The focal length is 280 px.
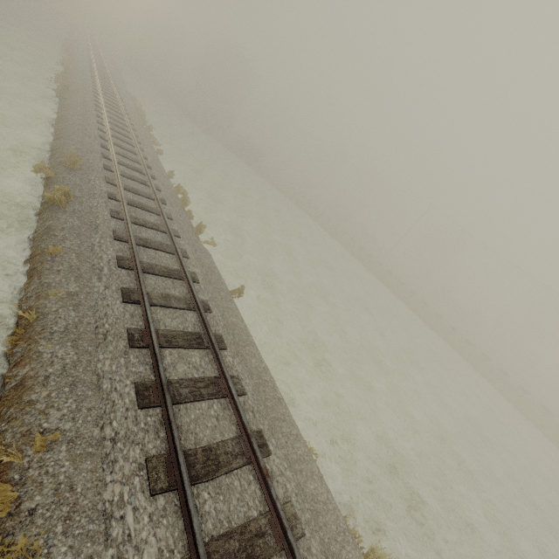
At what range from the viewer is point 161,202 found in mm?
12781

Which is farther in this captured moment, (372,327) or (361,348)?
(372,327)

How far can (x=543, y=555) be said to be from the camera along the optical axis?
10312 millimetres

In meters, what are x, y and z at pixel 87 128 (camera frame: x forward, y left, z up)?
(15.20, 10.42, 8.19)

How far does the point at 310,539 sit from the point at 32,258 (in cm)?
885

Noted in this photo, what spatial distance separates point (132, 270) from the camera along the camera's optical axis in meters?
7.97

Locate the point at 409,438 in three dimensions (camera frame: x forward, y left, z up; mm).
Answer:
(11586, -5377, -6608)

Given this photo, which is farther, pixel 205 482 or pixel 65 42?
pixel 65 42

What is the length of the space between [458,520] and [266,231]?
2080 centimetres

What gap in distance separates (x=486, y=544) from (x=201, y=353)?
36.9 ft

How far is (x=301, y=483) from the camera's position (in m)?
5.99

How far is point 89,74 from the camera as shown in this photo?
26.6 metres

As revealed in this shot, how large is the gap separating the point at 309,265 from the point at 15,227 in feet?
60.9

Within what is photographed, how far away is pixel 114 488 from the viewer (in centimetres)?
409

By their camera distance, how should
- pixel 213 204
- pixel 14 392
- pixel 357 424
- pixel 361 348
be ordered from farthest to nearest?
pixel 213 204 > pixel 361 348 > pixel 357 424 > pixel 14 392

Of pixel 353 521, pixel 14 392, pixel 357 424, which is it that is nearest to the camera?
pixel 14 392

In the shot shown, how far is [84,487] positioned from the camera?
13.0 feet

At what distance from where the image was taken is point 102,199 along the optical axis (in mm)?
10125

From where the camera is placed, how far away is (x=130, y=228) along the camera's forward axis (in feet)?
30.3

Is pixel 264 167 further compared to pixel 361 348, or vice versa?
pixel 264 167

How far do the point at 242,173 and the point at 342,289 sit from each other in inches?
988

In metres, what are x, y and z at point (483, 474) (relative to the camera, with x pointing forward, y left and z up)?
(12.53, -9.14, -8.75)
